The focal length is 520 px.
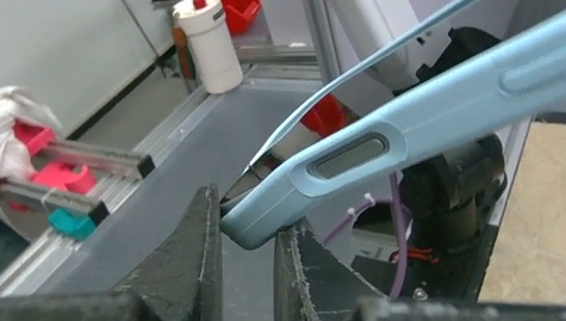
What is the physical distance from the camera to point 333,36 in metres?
0.79

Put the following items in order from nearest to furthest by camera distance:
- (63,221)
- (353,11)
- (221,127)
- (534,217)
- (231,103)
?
(353,11), (534,217), (63,221), (221,127), (231,103)

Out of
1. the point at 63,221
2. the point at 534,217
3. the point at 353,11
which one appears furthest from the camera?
the point at 63,221

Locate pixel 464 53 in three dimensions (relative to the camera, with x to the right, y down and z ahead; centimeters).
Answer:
(15.0, -8.9, 43.3)

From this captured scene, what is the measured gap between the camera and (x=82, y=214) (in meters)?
0.74

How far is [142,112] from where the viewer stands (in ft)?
9.22

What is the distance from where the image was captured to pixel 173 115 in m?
0.95

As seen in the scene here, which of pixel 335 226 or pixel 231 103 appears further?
pixel 231 103

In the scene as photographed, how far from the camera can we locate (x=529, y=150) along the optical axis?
64.1 cm

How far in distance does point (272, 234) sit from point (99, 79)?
118.38 inches

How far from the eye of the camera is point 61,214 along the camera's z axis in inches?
29.77

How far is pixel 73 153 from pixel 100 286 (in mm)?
345

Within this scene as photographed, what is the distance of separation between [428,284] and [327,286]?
1.547ft

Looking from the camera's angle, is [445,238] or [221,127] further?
[221,127]

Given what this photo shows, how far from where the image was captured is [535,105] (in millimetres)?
76

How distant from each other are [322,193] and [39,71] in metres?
2.80

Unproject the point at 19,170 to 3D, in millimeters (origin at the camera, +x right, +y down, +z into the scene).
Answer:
(-459, 17, 878)

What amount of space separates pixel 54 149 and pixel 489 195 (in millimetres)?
738

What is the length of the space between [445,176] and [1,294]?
59.2 centimetres

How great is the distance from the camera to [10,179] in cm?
87.0

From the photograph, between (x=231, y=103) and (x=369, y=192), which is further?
(x=231, y=103)

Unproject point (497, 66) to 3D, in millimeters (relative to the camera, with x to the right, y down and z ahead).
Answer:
(31, -14, 76)

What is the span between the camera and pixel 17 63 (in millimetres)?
2448
